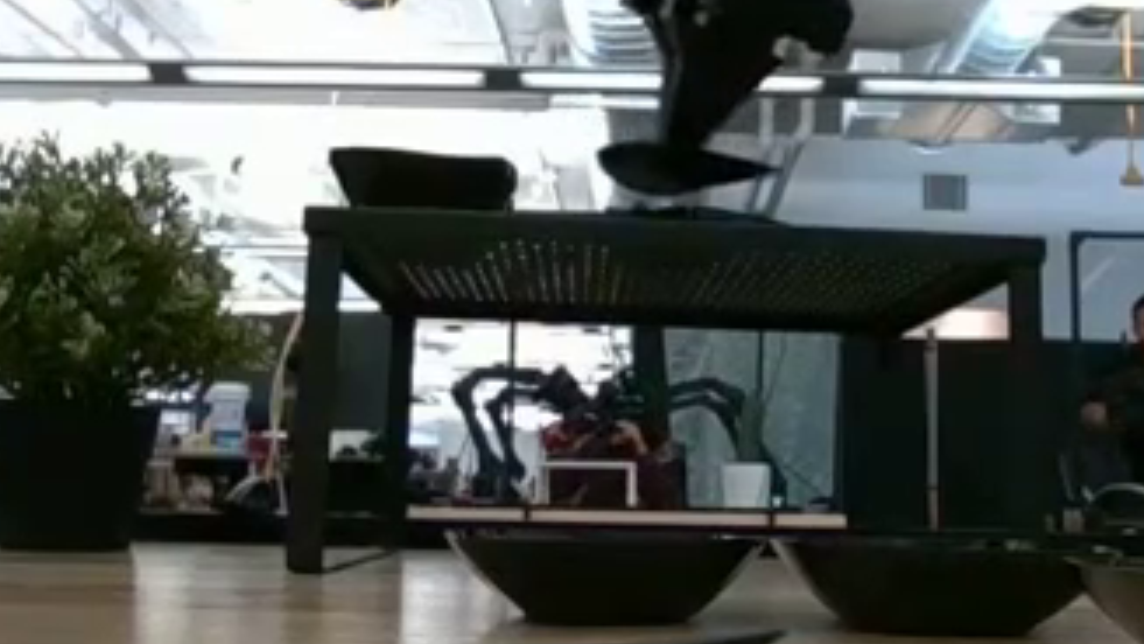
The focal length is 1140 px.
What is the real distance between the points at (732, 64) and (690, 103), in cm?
2.7
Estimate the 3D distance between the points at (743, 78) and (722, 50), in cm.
1.7
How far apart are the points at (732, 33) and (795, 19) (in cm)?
5.9
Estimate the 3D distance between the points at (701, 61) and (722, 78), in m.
0.014
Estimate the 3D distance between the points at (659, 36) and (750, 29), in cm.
5.6
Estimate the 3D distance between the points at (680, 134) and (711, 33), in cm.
5.5
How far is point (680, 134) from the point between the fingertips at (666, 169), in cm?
2.1
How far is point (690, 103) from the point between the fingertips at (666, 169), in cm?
3.7
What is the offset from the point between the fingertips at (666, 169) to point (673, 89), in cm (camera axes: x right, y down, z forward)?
0.3, -3.6, -1.8
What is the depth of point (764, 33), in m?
0.534
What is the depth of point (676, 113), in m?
0.558
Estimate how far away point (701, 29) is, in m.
0.524
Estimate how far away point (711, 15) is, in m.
0.526
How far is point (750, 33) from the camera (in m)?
0.532
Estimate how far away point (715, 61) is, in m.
0.553
